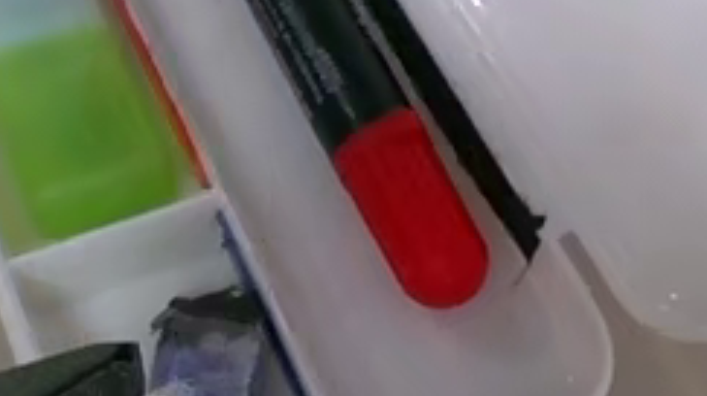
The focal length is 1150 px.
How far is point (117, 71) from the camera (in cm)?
21.2
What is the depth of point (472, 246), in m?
0.200
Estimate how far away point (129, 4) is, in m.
0.219
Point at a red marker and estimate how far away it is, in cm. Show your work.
Position in the image: (382, 152)
Endpoints: (287, 73), (367, 31)
Span in the image = sqrt((367 - 287)**2 + (73 - 31)**2) = 90 px
Actual span ~ 1.7 cm
Depth = focal length * actual span / span in the image = 1150 * 1.7 / 90 = 21.7 cm
